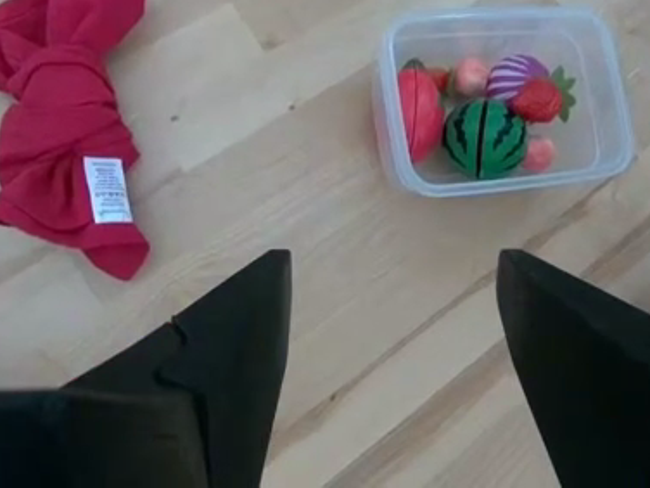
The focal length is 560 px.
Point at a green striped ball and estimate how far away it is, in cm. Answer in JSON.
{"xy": [483, 139], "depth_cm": 38.9}
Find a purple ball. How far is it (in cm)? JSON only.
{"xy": [517, 73], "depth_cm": 42.4}
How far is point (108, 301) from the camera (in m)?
0.371
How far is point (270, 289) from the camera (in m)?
0.087
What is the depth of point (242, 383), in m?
0.074
